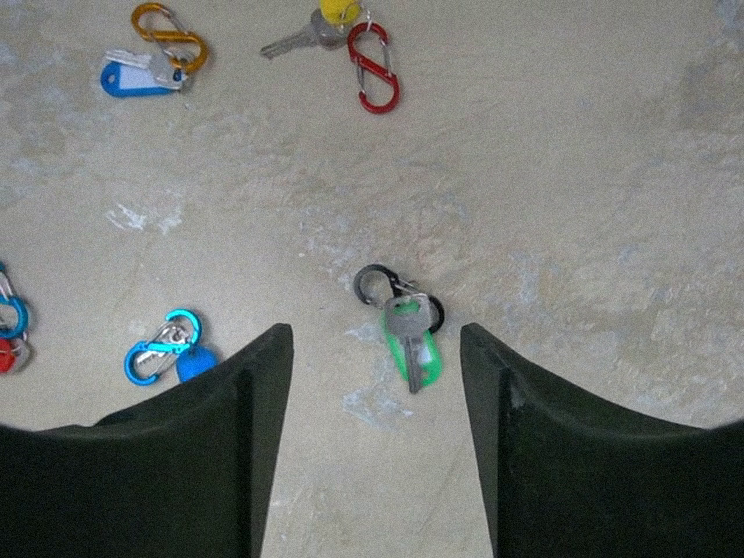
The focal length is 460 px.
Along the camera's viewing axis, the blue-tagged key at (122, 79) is 26.1 centimetres out.
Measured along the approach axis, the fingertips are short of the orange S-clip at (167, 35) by 18.8 centimetres.
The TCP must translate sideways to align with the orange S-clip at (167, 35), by 11.8 centimetres left.
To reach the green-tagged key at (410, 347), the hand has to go right.
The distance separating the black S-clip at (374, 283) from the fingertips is 9.9 centimetres.
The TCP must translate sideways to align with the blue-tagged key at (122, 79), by 14.7 centimetres left.
